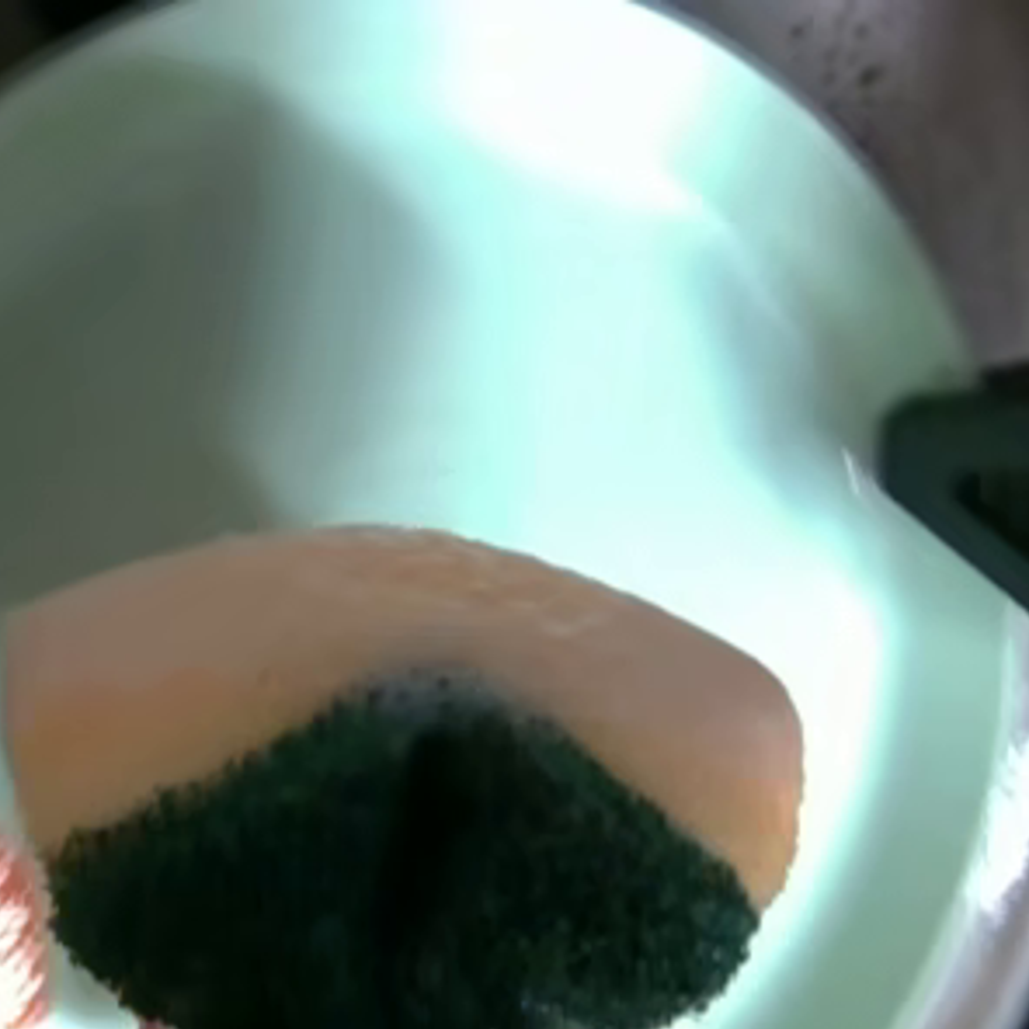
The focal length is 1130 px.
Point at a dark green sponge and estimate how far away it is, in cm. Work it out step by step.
Location: (404, 902)
Edge pixels: (176, 1024), (637, 794)
Span in pixels = √((637 − 176)² + (1024 − 794)²) = 515 px
Real span ≈ 3.4 cm
Distance = focal length × real span / span in pixels = 1130 × 3.4 / 515 = 7.5 cm
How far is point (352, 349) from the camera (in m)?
0.142
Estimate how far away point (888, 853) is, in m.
0.197
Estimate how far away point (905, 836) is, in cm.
19.8
